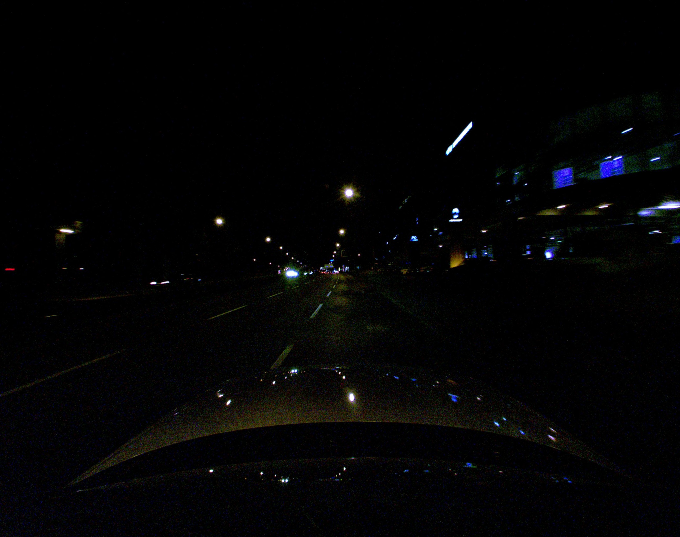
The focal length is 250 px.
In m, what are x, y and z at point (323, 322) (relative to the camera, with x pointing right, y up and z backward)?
(-0.60, -1.54, -7.11)

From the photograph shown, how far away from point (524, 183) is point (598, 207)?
2460 centimetres

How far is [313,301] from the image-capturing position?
11.9 metres

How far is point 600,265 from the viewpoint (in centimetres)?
1007

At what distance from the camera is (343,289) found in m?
18.2

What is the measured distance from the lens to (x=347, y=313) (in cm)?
862

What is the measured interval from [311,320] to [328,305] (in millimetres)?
2928

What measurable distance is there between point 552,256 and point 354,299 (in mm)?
9382

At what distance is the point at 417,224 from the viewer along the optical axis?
21.9m

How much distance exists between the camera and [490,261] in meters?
21.0

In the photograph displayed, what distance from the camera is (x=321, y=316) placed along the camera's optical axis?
8.20m

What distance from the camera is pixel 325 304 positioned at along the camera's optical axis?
36.4 ft

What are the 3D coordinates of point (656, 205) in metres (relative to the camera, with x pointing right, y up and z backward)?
(26.31, 5.13, -21.45)

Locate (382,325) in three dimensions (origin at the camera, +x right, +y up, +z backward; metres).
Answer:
(0.98, -1.52, -6.69)

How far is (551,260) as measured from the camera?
37.5ft

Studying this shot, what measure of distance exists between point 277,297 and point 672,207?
34.3 m

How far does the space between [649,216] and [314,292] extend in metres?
35.0
